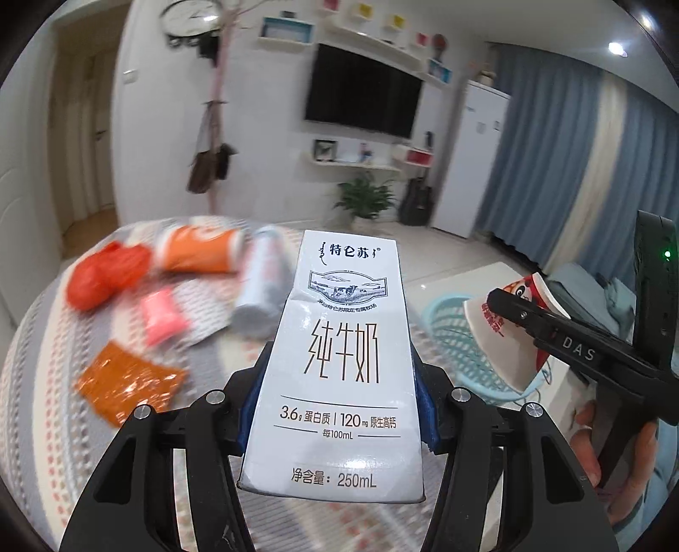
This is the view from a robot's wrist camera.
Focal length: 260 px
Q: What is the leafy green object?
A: A potted plant
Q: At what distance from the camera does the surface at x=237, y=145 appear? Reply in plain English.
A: Roughly 1495 millimeters from the viewpoint.
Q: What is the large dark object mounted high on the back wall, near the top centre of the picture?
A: A flat-screen television
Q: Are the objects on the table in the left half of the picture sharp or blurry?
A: Somewhat blurry
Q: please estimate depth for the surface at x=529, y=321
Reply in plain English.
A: The surface at x=529, y=321 sits about 126 millimeters away.
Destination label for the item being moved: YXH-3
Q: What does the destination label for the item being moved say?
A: The destination label says YXH-3.
